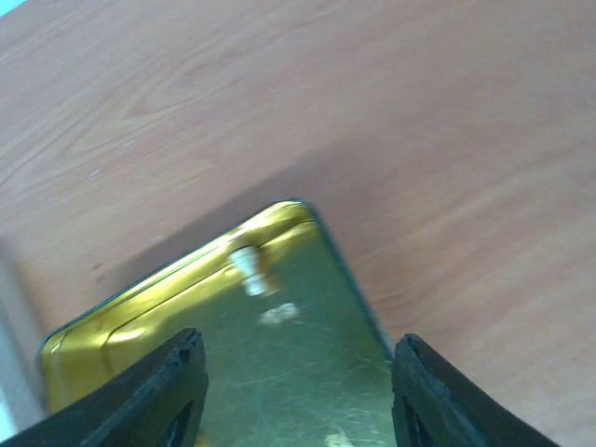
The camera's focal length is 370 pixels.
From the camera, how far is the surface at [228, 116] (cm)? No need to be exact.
26cm
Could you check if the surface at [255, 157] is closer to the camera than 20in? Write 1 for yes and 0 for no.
1
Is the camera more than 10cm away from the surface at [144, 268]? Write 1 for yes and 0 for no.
1
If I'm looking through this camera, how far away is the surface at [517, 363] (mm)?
184mm
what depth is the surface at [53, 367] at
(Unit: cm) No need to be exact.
19cm
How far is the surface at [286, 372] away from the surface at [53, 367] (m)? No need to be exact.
0.13m
